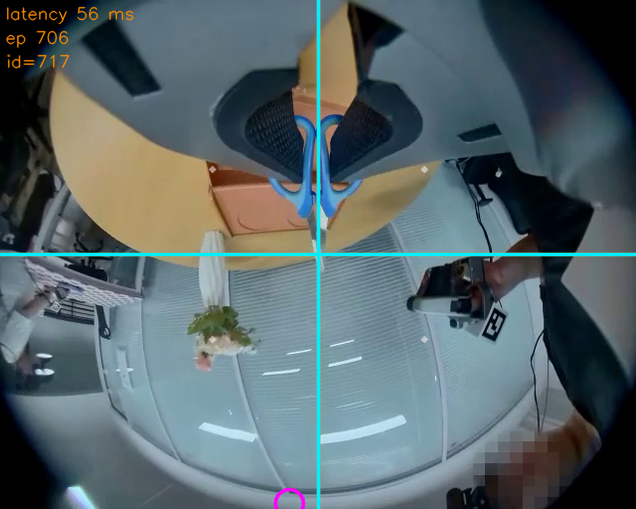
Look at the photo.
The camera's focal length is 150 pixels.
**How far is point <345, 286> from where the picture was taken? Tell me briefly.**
81.3 centimetres or so.

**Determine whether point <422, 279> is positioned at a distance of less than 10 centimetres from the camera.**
no

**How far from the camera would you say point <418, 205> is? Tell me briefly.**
Roughly 91.3 centimetres.

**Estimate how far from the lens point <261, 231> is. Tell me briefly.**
Close to 33.7 centimetres.

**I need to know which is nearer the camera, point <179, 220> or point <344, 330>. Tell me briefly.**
It looks like point <179, 220> is nearer.

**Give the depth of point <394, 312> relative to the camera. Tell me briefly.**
Maybe 73.7 centimetres.

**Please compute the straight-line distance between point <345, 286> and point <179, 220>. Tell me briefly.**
That's roughly 77.3 centimetres.

